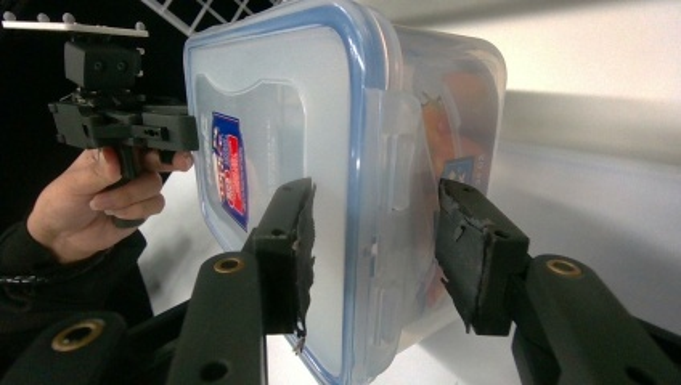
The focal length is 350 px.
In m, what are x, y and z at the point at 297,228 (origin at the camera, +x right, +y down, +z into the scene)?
(-0.009, 0.008, 0.077)

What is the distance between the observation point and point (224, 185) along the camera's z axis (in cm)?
21.2

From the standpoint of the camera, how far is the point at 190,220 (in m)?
0.43

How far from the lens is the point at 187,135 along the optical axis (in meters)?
0.23

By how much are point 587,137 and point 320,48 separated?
134 mm

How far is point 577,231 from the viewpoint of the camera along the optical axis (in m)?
0.15

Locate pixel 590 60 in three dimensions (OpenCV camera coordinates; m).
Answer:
(0.122, -0.065, 0.169)

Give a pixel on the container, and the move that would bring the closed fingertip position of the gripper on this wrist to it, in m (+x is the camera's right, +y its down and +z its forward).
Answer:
(305, 97), offset (-0.018, -0.034, -0.013)

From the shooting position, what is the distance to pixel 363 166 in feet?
0.27

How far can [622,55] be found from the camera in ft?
0.52

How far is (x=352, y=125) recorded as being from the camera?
0.08 m

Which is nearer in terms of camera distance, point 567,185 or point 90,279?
point 567,185

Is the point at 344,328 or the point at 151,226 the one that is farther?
the point at 151,226

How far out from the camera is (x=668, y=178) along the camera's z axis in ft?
0.45

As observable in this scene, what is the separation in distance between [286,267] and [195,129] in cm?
19.3

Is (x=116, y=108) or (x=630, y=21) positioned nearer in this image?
(x=630, y=21)

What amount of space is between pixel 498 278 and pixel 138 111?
0.29 m

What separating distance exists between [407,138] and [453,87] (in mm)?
30
